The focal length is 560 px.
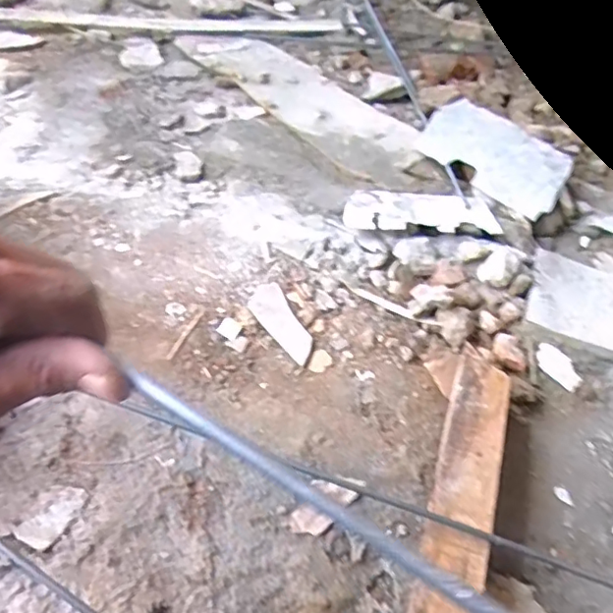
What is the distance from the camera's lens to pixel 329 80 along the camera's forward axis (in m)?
1.084

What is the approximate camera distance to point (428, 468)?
2.021 ft

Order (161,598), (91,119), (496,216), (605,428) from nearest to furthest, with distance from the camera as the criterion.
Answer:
1. (161,598)
2. (605,428)
3. (496,216)
4. (91,119)

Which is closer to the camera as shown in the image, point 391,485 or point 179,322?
point 391,485

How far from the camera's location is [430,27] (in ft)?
3.976

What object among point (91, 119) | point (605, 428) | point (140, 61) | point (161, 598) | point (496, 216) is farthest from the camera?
point (140, 61)

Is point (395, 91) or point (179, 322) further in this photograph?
point (395, 91)

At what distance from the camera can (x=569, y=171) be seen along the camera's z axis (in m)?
0.888

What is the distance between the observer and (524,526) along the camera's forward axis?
0.590 m

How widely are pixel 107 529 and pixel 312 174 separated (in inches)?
22.77

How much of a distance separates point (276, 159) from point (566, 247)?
0.465 metres

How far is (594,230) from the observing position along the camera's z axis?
34.49 inches

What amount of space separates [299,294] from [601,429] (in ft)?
1.314

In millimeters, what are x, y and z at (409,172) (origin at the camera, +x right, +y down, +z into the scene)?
(165, -215, 905)

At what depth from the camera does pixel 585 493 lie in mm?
618

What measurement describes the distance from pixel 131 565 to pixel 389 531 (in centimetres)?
25.4

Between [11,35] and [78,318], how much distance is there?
1166 mm

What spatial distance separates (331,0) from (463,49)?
33.6 cm

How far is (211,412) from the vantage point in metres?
0.631

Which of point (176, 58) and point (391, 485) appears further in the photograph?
point (176, 58)

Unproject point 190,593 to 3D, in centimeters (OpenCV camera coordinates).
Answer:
(-10.9, 26.8, 52.7)

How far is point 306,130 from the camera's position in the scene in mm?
963

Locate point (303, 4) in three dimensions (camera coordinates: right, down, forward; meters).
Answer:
(-0.008, -0.695, 1.298)
